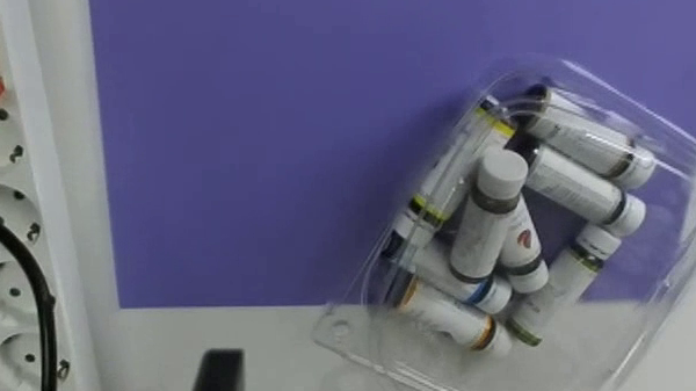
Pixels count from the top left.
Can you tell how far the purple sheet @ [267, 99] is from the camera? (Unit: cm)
about 45.5 centimeters
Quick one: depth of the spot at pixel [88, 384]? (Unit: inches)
about 18.7 inches
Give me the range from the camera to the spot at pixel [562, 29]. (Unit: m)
about 0.457 meters
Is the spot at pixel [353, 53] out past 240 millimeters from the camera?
yes
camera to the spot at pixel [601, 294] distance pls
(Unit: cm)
about 51.4 centimeters
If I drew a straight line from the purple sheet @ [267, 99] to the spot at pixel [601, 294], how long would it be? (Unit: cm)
about 23.2 centimeters
